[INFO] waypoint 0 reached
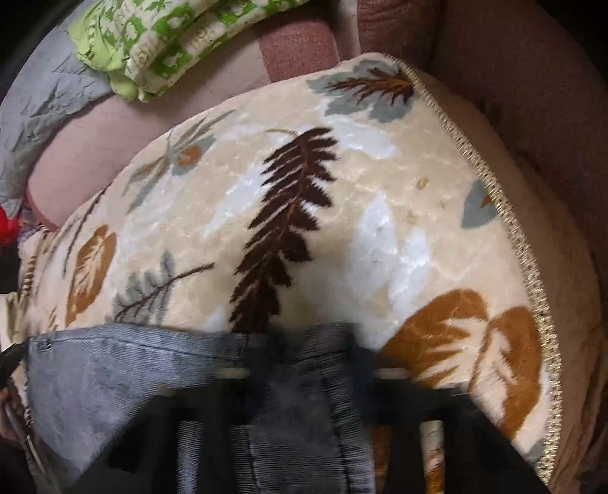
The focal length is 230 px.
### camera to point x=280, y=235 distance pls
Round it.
It's about 0.14 m away.

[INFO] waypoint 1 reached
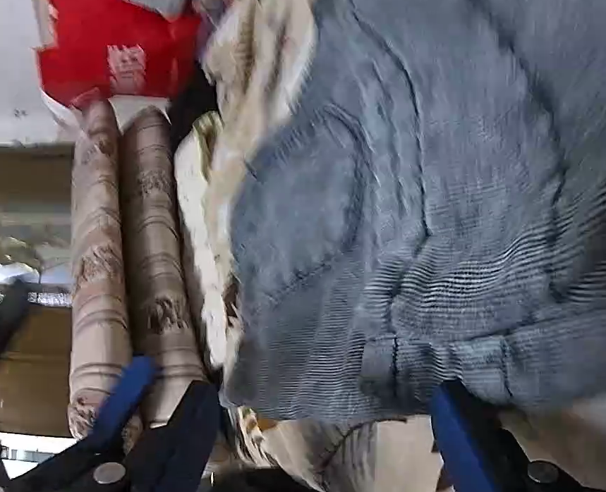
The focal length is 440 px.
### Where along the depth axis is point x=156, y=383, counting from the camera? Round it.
Roughly 0.60 m from the viewpoint.

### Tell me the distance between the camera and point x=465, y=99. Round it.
I'd say 0.11 m.

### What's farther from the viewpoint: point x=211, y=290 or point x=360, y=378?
I'd go with point x=211, y=290.

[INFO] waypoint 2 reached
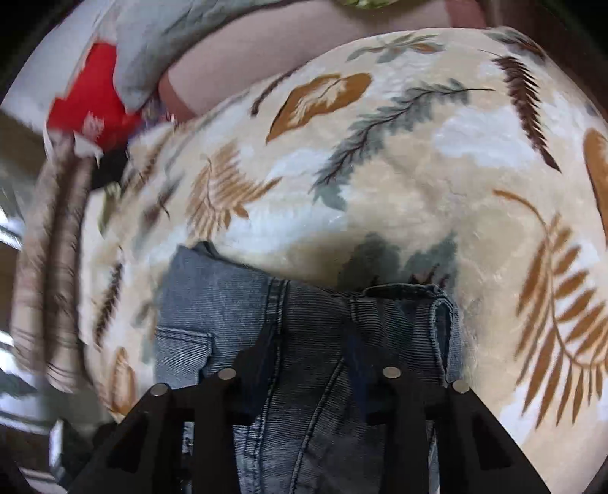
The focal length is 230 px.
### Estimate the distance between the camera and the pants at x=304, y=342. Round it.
Estimated at 0.12 m.

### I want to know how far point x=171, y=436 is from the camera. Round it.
Point x=171, y=436 sits about 0.05 m away.

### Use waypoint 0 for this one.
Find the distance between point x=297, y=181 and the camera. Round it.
0.16 m from the camera.

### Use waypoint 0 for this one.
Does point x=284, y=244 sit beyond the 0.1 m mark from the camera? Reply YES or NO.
YES

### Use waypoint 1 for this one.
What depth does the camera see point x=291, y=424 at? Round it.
Estimated at 0.31 m.

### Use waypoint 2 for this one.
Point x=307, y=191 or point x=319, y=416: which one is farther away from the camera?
Probably point x=307, y=191.

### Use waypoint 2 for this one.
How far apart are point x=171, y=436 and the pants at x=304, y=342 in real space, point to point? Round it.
The distance is about 0.08 m.

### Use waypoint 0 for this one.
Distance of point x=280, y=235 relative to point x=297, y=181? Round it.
I'd say 0.04 m.

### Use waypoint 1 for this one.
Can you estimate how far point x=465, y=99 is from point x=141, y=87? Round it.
Around 0.88 m.

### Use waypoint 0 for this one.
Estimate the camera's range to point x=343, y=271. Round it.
Estimated at 0.13 m.

